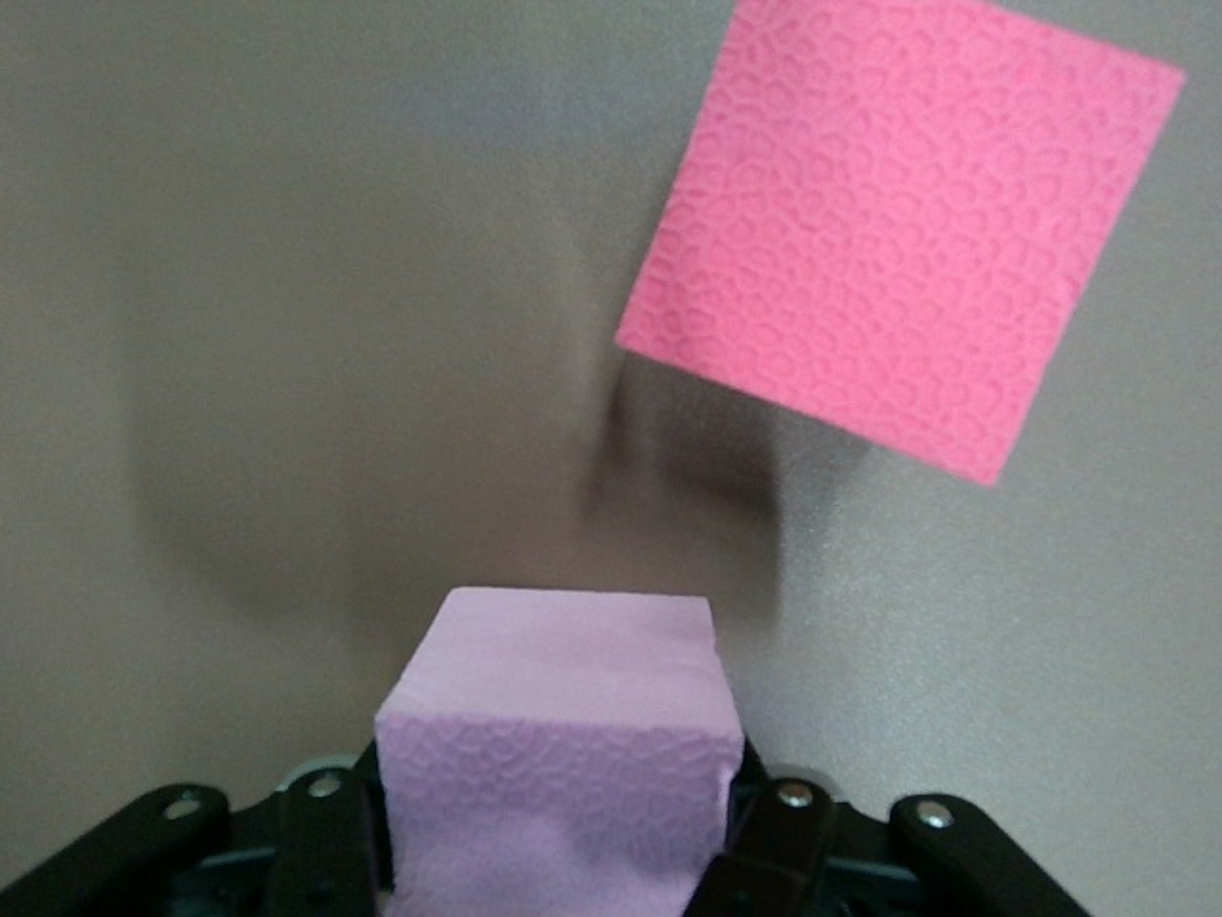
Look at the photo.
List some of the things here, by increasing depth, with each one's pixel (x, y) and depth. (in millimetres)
1. pink foam block: [884, 222]; 102 mm
2. pink foam block: [543, 753]; 114 mm

